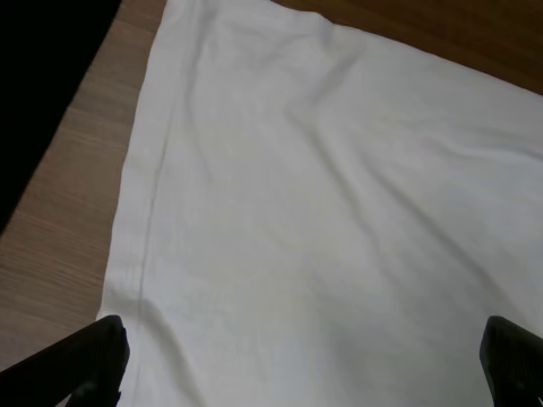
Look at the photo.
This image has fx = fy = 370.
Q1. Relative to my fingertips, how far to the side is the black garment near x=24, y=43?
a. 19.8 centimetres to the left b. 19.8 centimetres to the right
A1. a

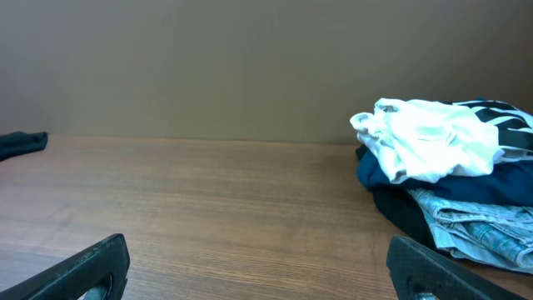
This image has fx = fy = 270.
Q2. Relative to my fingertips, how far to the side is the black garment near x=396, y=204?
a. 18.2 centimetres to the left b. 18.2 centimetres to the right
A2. b

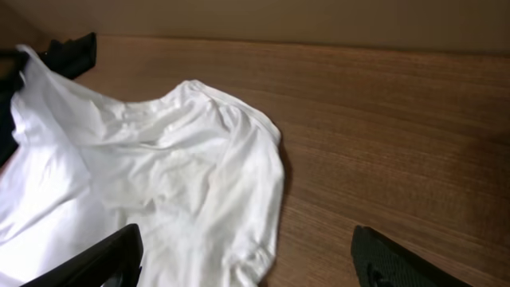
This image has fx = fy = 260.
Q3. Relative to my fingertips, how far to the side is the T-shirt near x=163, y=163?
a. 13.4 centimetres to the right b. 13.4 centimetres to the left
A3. b

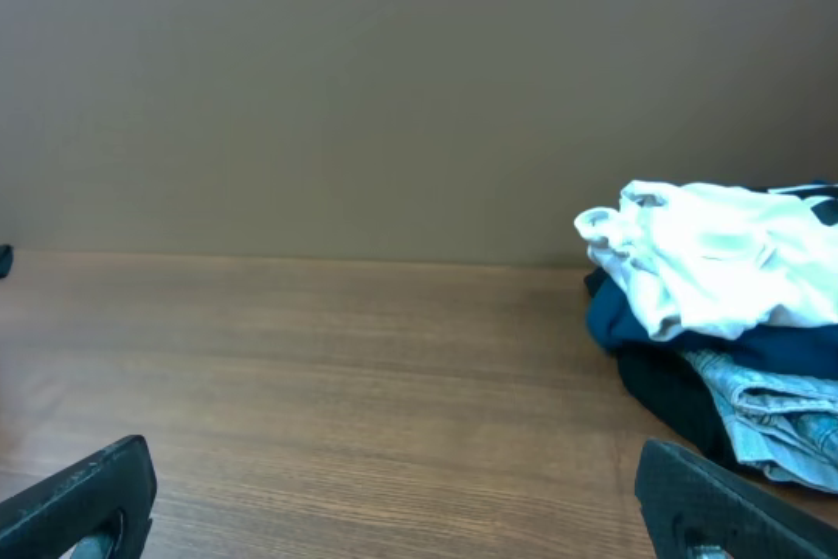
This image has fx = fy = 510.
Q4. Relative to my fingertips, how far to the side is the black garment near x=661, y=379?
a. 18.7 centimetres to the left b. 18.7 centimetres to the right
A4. b

